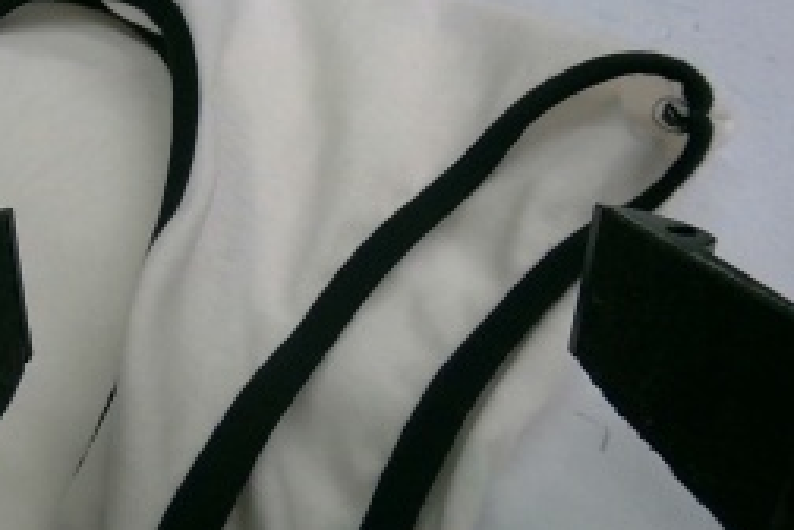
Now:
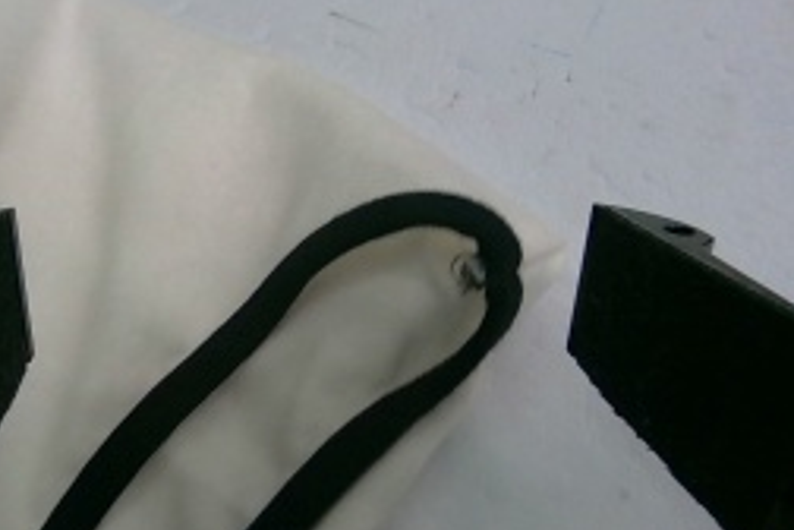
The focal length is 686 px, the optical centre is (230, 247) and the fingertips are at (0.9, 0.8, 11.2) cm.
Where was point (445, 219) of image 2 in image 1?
[650, 67]
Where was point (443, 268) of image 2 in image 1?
[645, 112]
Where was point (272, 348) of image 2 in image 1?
[491, 188]
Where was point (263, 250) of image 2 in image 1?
[468, 124]
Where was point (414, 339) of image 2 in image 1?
[619, 173]
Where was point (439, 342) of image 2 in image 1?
[640, 175]
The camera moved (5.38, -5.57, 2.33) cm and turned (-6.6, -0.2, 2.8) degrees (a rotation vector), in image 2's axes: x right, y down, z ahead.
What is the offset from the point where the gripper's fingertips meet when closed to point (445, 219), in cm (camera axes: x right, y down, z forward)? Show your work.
In image 1: (650, 67)
Lens distortion: small
Without the rotation = (650, 67) rotated by (6.6, 0.2, -2.8) degrees = (659, -43)
Disparity in y = -43 - 219 = -262 px
Pixels from centre = -43 - 247 = -290 px
Depth = (focal length · move down - pixels from centre · move ahead) / disparity = (686 · (-5.57) - (-290) · 2.33) / (-262) = (-3821.02 - (-675.7)) / (-262) = -3145.32 / (-262) = 12.0 cm
Right of the camera = (x - centre x) · depth / focal length = (445 - 230) · 12.0 / 686 = 3.8 cm
Down from the camera = (y - centre y) · depth / focal length = (219 - 247) · 12.0 / 686 = -0.5 cm
From the fingertips = (right, down, depth) - fingertips = (3.8, -0.5, 12.0) - (0.9, 0.8, 11.2) = (2.9, -1.3, 0.8) cm
Would the fingertips close on that exact spot? maybe
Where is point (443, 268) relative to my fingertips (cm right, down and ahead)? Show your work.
In image 1: (645, 112)
Lens distortion: small
Without the rotation = (645, 112) rotated by (6.6, 0.2, -2.8) degrees = (652, 6)
Disparity in y = 6 - 268 = -262 px
Pixels from centre = 6 - 247 = -241 px
Depth = (focal length · move down - pixels from centre · move ahead) / disparity = (686 · (-5.57) - (-241) · 2.33) / (-262) = (-3821.02 - (-561.53)) / (-262) = -3259.49 / (-262) = 12.4 cm
Right of the camera = (x - centre x) · depth / focal length = (443 - 230) · 12.4 / 686 = 3.9 cm
Down from the camera = (y - centre y) · depth / focal length = (268 - 247) · 12.4 / 686 = 0.4 cm
From the fingertips = (right, down, depth) - fingertips = (3.9, 0.4, 12.4) - (0.9, 0.8, 11.2) = (3.0, -0.4, 1.2) cm
Would the fingertips close on that exact spot? maybe
